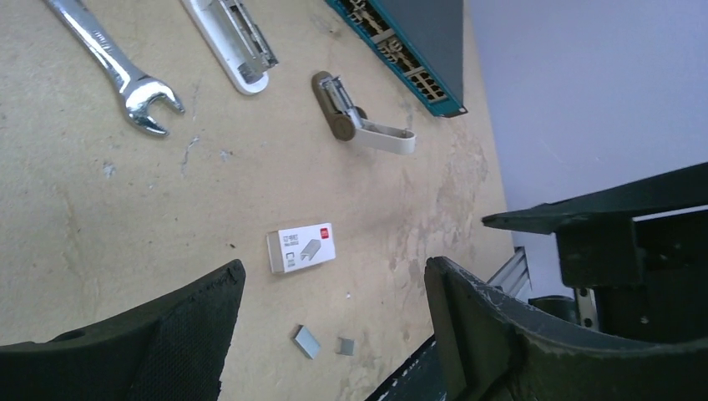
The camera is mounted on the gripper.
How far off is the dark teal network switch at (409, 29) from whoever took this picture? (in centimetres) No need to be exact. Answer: Around 40 centimetres
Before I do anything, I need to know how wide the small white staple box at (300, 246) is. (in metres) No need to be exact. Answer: Around 0.03 metres
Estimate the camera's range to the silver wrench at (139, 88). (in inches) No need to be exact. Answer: Around 8 inches
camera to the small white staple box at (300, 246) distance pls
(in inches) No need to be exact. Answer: Around 11 inches
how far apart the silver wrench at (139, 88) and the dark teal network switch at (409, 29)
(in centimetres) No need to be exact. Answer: Around 30 centimetres
